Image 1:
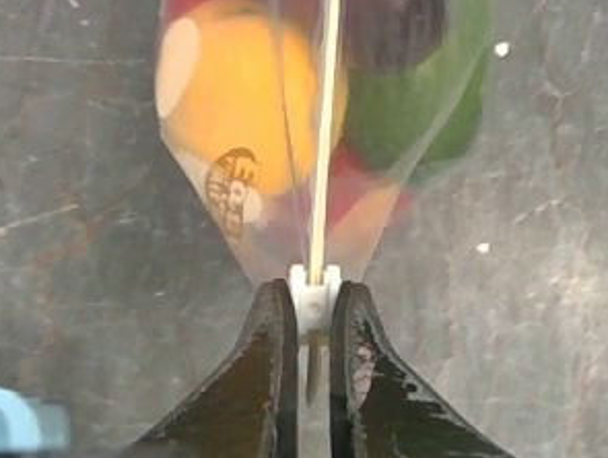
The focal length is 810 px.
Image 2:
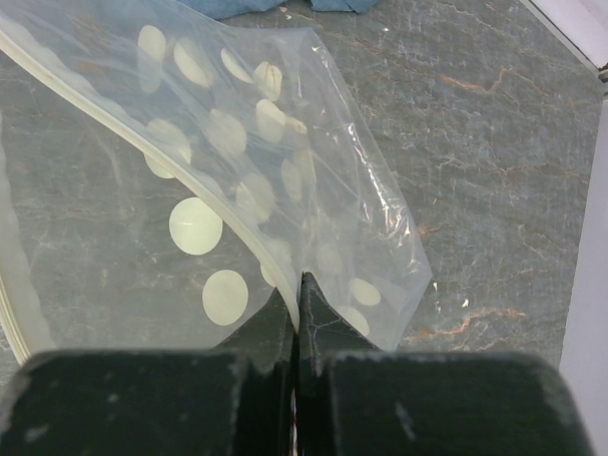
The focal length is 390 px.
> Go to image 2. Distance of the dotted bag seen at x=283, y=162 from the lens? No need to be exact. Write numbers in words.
thirty-one centimetres
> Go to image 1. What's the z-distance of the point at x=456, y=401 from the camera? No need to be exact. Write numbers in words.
thirty-six centimetres
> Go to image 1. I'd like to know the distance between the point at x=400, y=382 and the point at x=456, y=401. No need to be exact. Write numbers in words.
twenty-seven centimetres
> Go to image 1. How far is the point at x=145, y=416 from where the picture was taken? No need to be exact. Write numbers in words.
thirty-six centimetres
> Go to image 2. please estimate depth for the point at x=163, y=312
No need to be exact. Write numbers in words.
twenty-seven centimetres
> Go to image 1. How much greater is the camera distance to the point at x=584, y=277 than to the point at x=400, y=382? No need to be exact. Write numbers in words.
twenty-seven centimetres
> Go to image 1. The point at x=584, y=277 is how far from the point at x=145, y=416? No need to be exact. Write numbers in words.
twenty-one centimetres
